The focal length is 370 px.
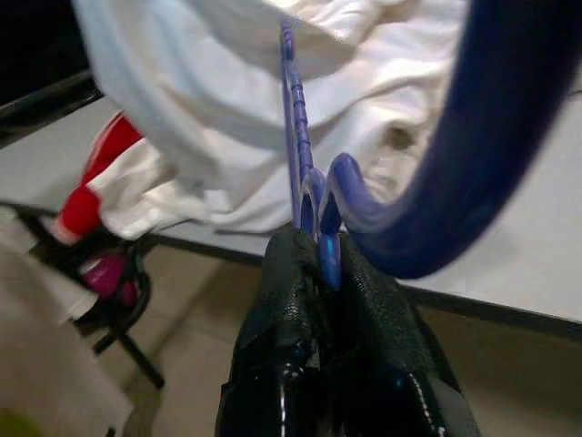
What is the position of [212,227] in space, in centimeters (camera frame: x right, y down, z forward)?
(-6.3, 1.0, 29.6)

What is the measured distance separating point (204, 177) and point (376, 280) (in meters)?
0.223

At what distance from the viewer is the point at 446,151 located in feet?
0.208

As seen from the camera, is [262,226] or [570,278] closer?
[570,278]

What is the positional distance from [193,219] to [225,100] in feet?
0.409

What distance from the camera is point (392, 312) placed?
65 millimetres

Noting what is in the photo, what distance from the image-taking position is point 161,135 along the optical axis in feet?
0.818

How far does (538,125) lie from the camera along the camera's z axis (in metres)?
0.060

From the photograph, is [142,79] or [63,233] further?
[63,233]

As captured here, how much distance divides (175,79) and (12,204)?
0.347 m

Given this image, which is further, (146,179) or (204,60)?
(146,179)

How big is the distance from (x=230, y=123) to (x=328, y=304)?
0.188 m

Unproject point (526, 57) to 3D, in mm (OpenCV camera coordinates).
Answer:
(37, -24, 57)

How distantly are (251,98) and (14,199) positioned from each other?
38.7 centimetres

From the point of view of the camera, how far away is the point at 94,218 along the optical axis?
34.9 centimetres

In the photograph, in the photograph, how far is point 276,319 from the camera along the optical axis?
0.198ft

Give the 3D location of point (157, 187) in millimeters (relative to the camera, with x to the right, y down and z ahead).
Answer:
(-121, -25, 333)

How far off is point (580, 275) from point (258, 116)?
20.2cm

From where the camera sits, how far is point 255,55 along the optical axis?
217 millimetres

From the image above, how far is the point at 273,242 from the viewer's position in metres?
0.083

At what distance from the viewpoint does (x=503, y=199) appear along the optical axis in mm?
63
